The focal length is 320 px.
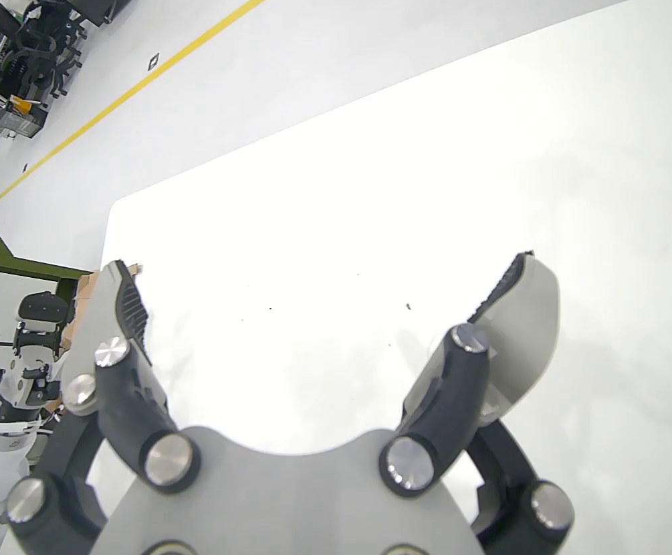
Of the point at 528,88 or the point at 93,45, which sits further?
the point at 93,45

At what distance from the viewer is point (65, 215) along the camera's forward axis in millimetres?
2004

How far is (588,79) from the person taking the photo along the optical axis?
0.879 ft

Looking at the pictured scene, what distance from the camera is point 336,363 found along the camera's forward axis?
1.161ft

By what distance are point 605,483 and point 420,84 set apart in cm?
39.0

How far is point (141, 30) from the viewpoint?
6.714 feet

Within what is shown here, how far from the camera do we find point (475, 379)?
74mm

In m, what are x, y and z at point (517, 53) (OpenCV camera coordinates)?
(0.181, -0.221, 0.297)

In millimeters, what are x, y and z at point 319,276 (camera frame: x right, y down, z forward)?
(-21, -1, 375)

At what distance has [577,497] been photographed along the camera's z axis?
9.78 inches

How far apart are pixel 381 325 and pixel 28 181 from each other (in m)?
3.843

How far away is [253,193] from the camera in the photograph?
0.445 metres

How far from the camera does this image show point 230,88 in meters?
1.457

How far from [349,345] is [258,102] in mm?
1374

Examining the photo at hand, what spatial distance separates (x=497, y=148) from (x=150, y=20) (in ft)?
9.681

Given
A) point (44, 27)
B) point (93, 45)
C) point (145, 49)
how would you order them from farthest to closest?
point (93, 45), point (44, 27), point (145, 49)

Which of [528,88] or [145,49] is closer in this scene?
[528,88]

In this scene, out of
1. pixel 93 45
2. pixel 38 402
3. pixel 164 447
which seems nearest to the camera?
pixel 164 447

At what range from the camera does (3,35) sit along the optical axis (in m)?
1.920

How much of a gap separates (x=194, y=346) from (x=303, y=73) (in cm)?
125.4

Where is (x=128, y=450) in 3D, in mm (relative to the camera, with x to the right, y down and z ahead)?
(-42, 35, 62)

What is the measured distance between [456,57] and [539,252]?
0.979 metres

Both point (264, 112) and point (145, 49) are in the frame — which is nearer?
point (264, 112)
